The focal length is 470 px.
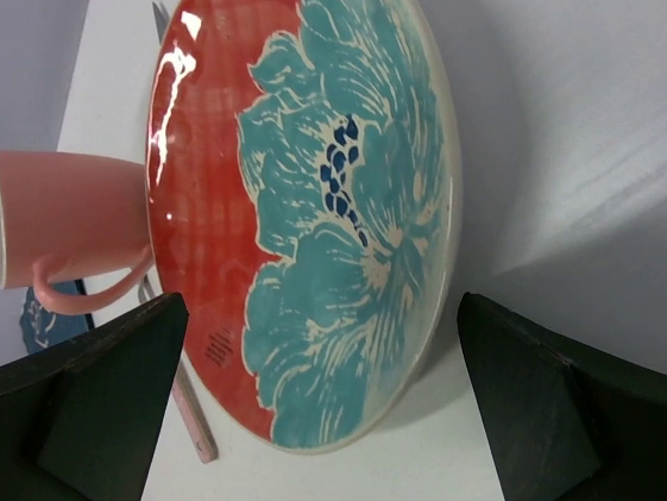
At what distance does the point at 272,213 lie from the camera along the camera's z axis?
0.693 ft

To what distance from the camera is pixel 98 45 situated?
0.409 m

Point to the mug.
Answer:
(57, 221)

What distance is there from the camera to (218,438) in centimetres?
29.8

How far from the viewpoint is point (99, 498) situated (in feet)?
0.307

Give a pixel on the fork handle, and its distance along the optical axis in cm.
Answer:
[196,419], 31.2 cm

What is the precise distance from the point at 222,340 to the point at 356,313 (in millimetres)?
98

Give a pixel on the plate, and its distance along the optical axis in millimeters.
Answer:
(325, 192), 182 millimeters

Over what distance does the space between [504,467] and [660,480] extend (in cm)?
5.7

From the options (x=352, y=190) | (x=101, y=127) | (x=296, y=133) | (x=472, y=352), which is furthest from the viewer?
(x=101, y=127)

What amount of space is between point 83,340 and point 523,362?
95 mm

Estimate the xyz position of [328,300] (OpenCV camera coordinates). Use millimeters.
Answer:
(-2, 20, 185)

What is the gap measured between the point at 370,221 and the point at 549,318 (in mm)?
64

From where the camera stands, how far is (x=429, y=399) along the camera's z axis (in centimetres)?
16.7

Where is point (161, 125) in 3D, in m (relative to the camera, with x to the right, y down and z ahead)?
(-0.097, -0.071, 0.259)

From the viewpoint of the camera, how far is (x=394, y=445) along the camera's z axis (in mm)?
182

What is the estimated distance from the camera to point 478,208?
0.477ft

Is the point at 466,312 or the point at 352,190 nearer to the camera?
the point at 466,312

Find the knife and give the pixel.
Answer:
(159, 19)

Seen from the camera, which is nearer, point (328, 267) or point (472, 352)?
point (472, 352)

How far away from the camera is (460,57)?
0.474 feet
